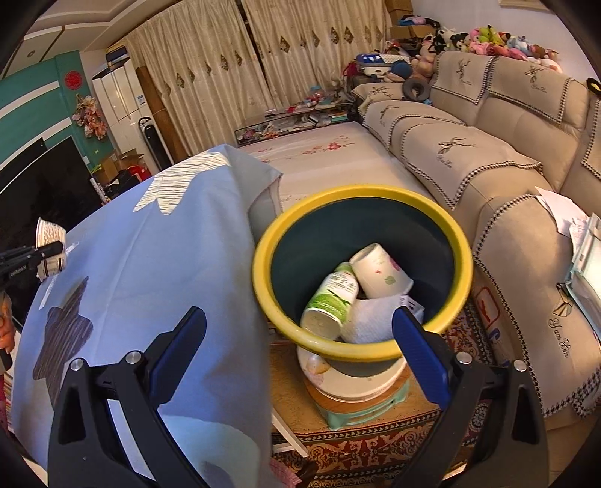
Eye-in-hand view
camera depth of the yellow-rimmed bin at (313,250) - 0.33 m
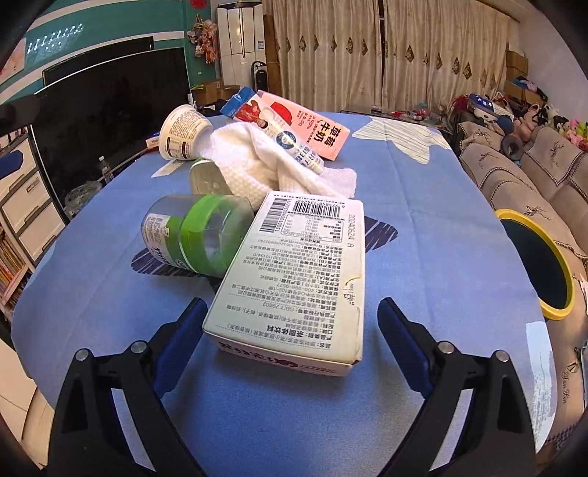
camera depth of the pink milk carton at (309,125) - 0.24 m
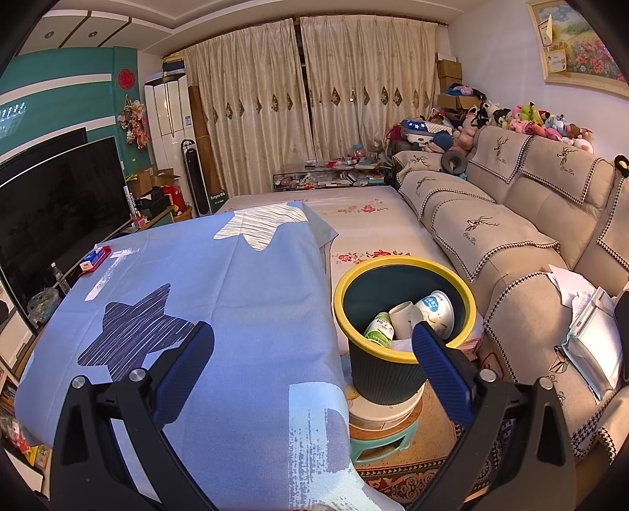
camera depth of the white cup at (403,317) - 0.44 m
